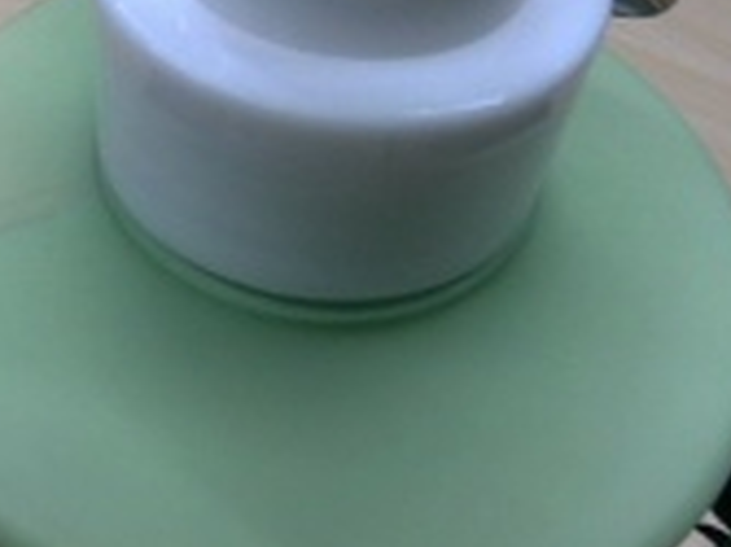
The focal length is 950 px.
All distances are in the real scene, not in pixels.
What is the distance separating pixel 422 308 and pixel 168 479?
2.2cm

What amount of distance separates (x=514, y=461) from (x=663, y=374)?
14mm

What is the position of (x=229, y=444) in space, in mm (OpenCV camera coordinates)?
(-9, 12, 64)

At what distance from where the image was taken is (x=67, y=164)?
0.250 ft

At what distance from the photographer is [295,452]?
65 millimetres

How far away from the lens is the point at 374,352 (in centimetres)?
7.0

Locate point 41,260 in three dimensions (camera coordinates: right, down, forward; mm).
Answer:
(-25, -1, 71)

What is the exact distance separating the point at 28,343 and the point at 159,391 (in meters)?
0.011

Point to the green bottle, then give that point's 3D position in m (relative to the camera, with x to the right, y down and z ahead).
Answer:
(312, 470), at (-0.004, 0.013, 0.064)

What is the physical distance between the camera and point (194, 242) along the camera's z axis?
0.066 m

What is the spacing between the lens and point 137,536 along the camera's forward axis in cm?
6.1

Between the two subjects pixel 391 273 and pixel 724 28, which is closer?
pixel 391 273

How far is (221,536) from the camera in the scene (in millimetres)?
61

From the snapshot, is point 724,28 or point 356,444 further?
point 724,28

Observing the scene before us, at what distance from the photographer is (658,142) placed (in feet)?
0.294

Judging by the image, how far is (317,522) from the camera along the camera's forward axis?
0.206 feet

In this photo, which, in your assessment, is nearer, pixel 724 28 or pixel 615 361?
pixel 615 361

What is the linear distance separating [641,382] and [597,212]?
1.6 cm
